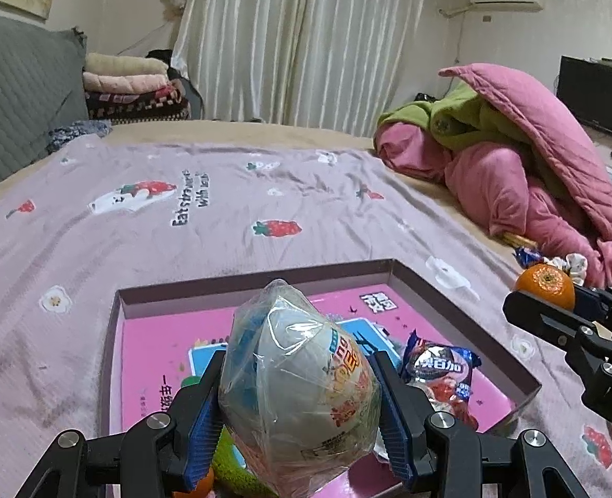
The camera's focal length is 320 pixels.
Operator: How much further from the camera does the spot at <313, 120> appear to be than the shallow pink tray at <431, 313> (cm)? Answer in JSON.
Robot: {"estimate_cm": 243.7}
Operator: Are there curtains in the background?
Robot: Yes, there are
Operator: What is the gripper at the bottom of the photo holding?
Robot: A clear plastic-wrapped package
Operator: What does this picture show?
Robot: A black gripper holds a plastic-wrapped package over a pink-bottomed box of items on a bed, while another gripper at the right has a round orange fruit, with folded bedding and curtains behind.
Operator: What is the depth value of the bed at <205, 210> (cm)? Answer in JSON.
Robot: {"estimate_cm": 49.1}
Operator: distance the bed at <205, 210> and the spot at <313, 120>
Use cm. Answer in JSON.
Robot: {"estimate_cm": 252.2}
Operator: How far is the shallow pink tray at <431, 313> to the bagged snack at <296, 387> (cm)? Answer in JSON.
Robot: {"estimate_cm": 27.8}
